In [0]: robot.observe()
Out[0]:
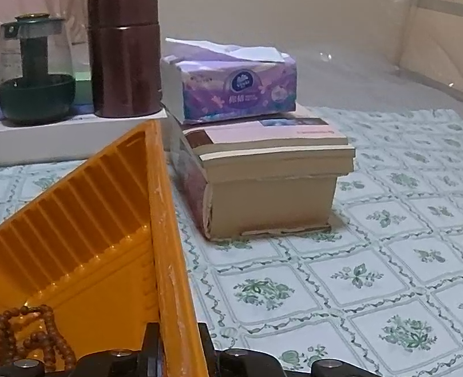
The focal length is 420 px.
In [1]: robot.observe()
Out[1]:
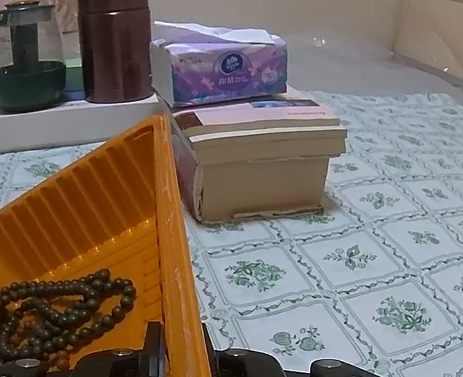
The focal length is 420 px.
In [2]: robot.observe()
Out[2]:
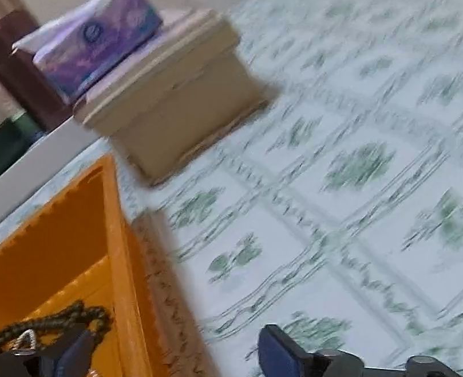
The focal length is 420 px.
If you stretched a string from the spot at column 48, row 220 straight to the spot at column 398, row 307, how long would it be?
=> 27.4 centimetres.
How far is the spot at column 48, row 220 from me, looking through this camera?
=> 33.0 centimetres.
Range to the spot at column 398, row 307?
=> 18.2 centimetres.
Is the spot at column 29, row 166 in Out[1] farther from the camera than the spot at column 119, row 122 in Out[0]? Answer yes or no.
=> No.
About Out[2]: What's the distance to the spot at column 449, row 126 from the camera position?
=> 25.6 centimetres.
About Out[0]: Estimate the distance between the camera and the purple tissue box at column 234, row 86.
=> 43.9 centimetres.
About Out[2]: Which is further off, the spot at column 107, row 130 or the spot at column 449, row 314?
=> The spot at column 107, row 130.
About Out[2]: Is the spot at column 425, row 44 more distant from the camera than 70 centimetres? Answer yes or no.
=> No.
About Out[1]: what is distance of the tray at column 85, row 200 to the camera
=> 31.7 centimetres.
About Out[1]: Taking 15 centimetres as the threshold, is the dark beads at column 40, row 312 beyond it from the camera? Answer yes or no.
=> Yes.
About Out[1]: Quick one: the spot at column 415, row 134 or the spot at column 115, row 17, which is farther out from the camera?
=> The spot at column 415, row 134.
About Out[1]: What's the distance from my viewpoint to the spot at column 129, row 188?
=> 31.5 centimetres.
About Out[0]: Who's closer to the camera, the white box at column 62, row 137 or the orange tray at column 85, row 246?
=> The orange tray.
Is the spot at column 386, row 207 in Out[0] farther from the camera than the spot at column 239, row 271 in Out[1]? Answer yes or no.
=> Yes.
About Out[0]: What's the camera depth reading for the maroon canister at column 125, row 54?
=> 59.0 centimetres.
